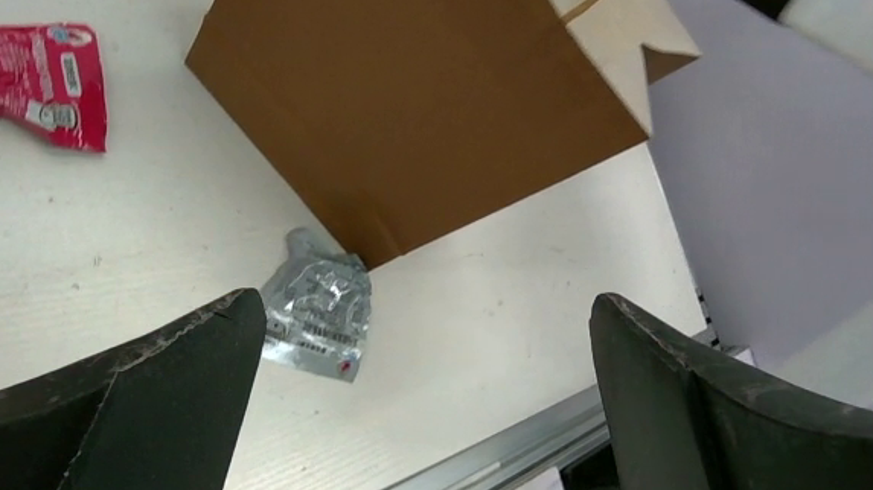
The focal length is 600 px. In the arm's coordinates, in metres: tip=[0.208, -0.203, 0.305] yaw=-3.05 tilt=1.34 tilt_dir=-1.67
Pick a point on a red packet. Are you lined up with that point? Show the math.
Red packet: pixel (38, 84)
Where the gripper would land, going straight down: (144, 405)
Error right in the picture ~ -0.099 m
Error up in the picture ~ 0.182 m
Picture right, in the arm's axes = (cos(yaw), sin(yaw)) = (cos(-3.05), sin(-3.05)) = (-0.996, -0.091)
Picture up, in the arm's axes = (-sin(yaw), cos(yaw)) = (0.091, -0.996)
Move = error right * picture right + error up * picture up = -0.099 * (-0.996, -0.091) + 0.182 * (0.091, -0.996) = (0.115, -0.172) m
New position = tip + move = (0.208, -0.203) + (0.115, -0.172) = (0.323, -0.375) m
Length of the move = sqrt(0.115**2 + (-0.172)**2) = 0.207 m
Lined up (within 0.02 m)? 0.207 >= 0.02, so no
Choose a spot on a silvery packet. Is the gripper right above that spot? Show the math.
Silvery packet: pixel (319, 311)
Where the gripper would land, going straight down: (144, 405)
Error right in the picture ~ 0.102 m
Error up in the picture ~ 0.074 m
Picture right, in the arm's axes = (cos(yaw), sin(yaw)) = (cos(-3.05), sin(-3.05)) = (-0.996, -0.091)
Picture up, in the arm's axes = (-sin(yaw), cos(yaw)) = (0.091, -0.996)
Move = error right * picture right + error up * picture up = 0.102 * (-0.996, -0.091) + 0.074 * (0.091, -0.996) = (-0.095, -0.083) m
New position = tip + move = (0.208, -0.203) + (-0.095, -0.083) = (0.113, -0.286) m
Length of the move = sqrt((-0.095)**2 + (-0.083)**2) = 0.126 m
Lined up (within 0.02 m)? 0.126 >= 0.02, so no
